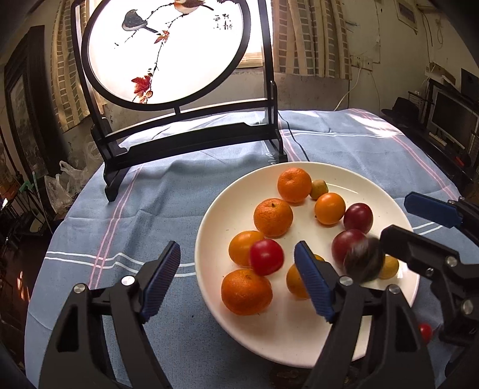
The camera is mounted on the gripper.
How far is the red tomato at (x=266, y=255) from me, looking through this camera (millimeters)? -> 138
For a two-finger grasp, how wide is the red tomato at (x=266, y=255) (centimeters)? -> 2.8
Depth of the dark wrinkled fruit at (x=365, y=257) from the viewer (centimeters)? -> 11.6
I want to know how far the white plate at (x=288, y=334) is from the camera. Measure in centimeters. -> 12.1
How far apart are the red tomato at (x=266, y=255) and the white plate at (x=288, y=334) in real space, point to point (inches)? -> 3.0
